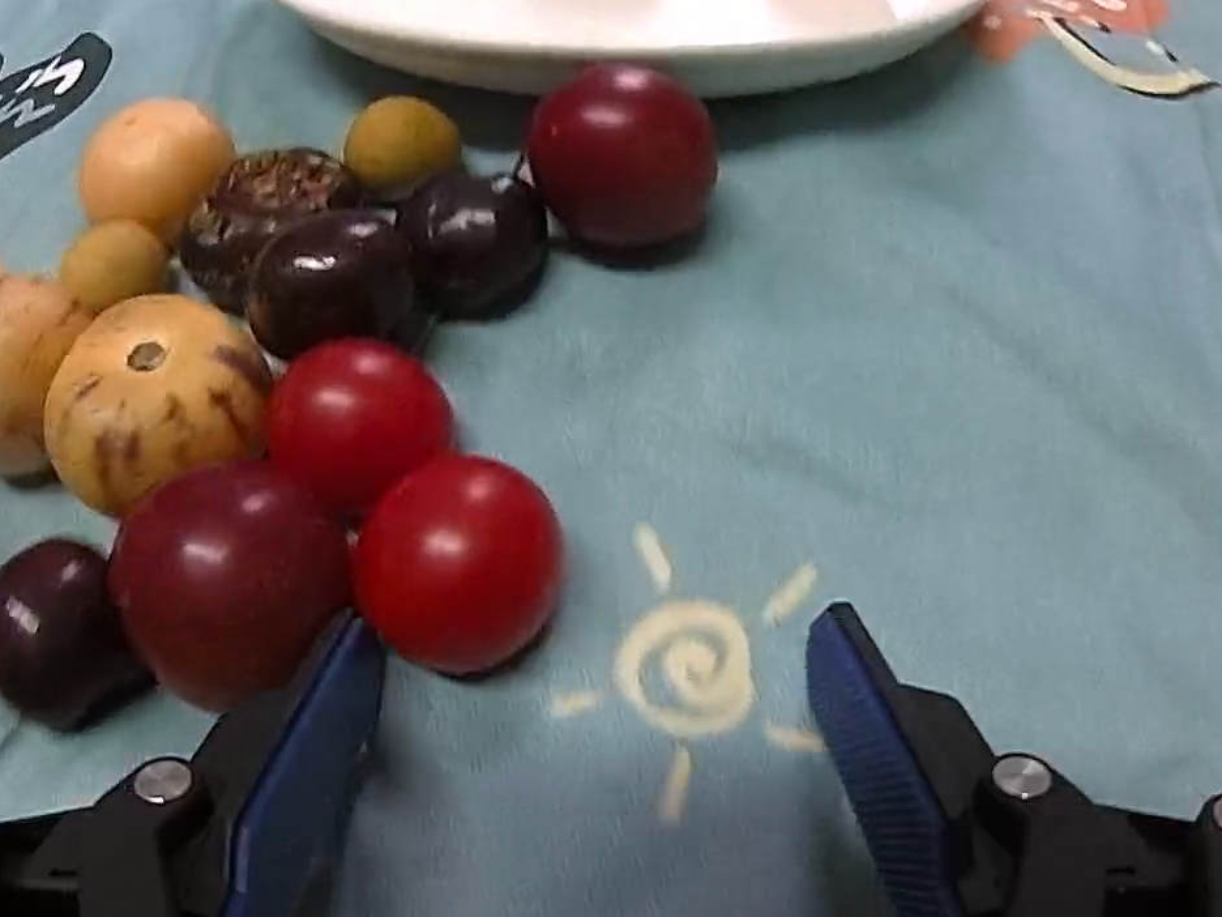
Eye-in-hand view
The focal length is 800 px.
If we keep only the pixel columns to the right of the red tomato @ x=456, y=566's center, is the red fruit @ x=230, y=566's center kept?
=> no
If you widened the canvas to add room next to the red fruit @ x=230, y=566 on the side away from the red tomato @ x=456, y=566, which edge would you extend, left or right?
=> left
